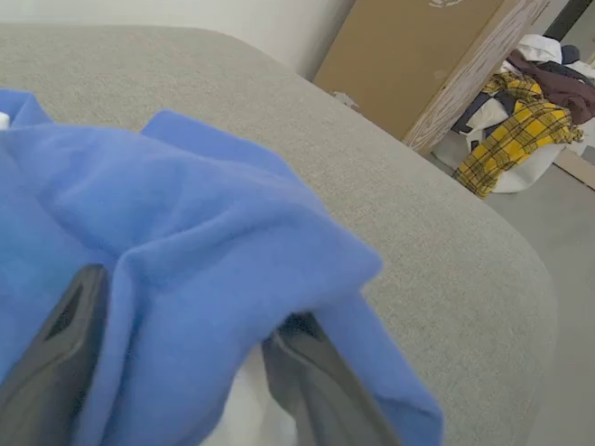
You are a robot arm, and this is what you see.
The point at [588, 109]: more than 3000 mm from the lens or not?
No
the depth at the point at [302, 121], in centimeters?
43.5 cm
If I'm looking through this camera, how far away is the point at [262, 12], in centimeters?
82.2 cm
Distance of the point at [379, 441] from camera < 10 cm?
Yes
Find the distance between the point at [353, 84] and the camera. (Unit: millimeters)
1106 mm
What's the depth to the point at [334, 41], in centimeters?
110.7 cm
